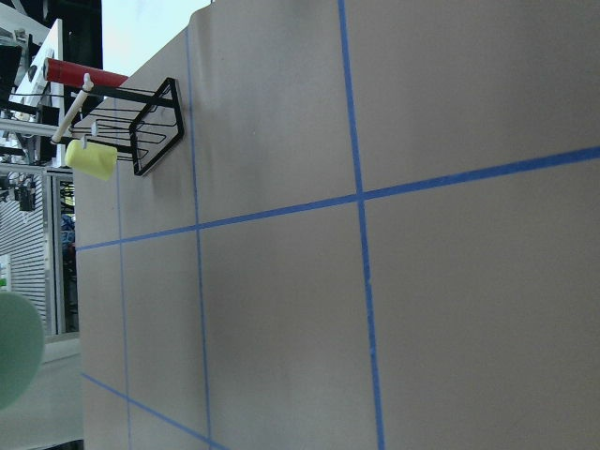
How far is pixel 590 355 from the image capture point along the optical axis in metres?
0.345

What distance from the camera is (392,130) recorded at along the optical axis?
476 millimetres

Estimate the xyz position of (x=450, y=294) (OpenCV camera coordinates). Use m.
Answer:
(0.151, 0.072, 0.434)

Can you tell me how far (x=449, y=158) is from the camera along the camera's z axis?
43.0 cm

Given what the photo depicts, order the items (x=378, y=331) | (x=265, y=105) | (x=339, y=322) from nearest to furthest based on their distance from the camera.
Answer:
(x=378, y=331) → (x=339, y=322) → (x=265, y=105)

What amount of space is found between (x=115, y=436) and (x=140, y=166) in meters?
0.623

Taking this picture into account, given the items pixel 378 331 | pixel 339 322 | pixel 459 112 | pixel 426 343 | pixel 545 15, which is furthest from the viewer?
pixel 339 322

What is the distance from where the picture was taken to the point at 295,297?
589 mm

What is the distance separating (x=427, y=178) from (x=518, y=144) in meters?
0.093

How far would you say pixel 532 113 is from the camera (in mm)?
370

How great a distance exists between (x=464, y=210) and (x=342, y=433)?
31.2cm

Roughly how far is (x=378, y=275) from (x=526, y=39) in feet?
0.894

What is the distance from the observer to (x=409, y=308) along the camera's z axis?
1.531 feet

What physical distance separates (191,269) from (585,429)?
608 millimetres

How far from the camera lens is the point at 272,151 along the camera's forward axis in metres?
0.621

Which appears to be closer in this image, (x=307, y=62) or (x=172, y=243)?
(x=307, y=62)

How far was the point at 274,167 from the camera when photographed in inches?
24.27

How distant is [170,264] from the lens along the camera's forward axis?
828 mm

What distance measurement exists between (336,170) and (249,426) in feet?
1.364

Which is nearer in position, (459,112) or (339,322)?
(459,112)

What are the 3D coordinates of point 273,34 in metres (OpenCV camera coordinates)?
(-0.038, -0.271, 0.619)

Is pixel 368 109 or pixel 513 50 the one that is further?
pixel 368 109

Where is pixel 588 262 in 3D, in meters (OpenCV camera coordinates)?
(0.230, 0.031, 0.344)
